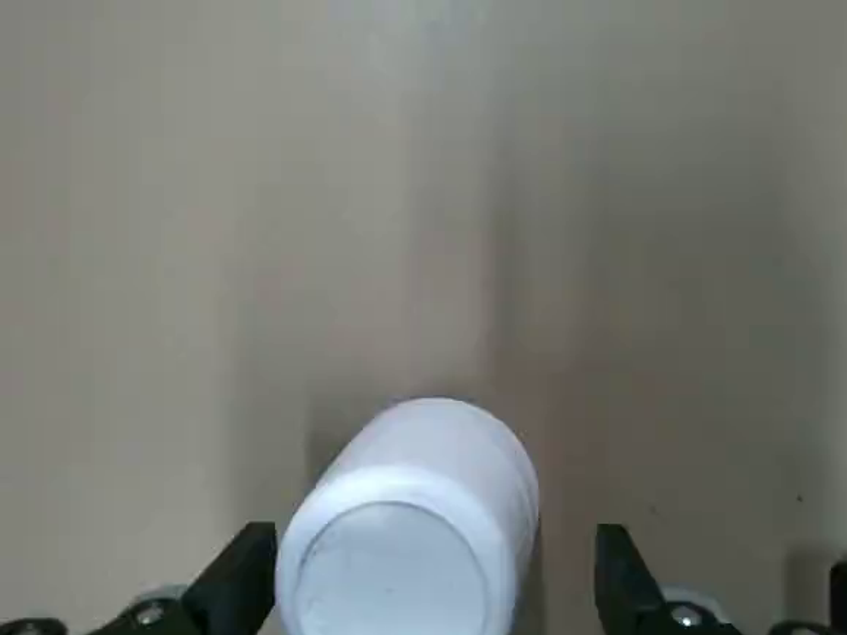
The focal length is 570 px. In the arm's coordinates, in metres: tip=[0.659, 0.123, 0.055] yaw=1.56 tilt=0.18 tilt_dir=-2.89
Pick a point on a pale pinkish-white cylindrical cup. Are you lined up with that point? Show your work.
Pale pinkish-white cylindrical cup: pixel (408, 555)
Spot straight below the gripper: (440, 540)
Offset right in the image ≈ -0.003 m
Offset up in the image ≈ 0.005 m (measured parallel to the ground, though from here the point appears below the landing spot)
Image right, in the arm's axes = (cos(yaw), sin(yaw)) = (cos(1.56), sin(1.56)) = (0.011, 1.000)
Image up, in the arm's axes = (-sin(yaw), cos(yaw)) = (-1.000, 0.011)
Move = offset right × image right + offset up × image up = -0.003 × (0.011, 1.000) + 0.005 × (-1.000, 0.011) = (-0.005, -0.003) m
Target = tip + move = (0.659, 0.123) + (-0.005, -0.003) = (0.654, 0.120) m
Distance to move = √((-0.005)² + (-0.003)²) = 0.006 m
Lined up (within 0.02 m)? 0.006 < 0.02, so yes
